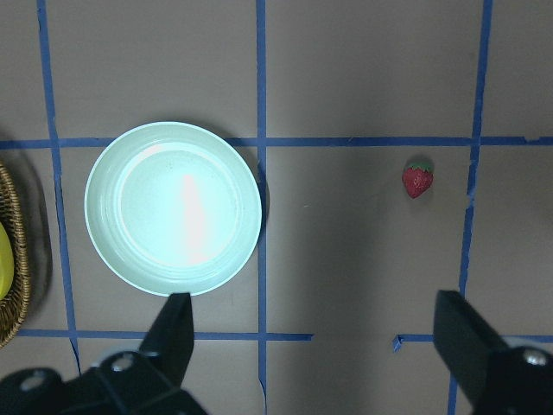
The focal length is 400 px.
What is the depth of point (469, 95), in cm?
44.0
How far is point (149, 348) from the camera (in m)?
0.110
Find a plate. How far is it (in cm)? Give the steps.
Position in the image: (174, 203)
Edges: (85, 208), (260, 208)
Size in pixels = 260 - 85 = 175 px
Real size ≈ 19.6 cm
Distance from the camera = focal length * real size / size in pixels = 400 * 19.6 / 175 = 44.8 cm
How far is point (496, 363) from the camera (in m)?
0.107
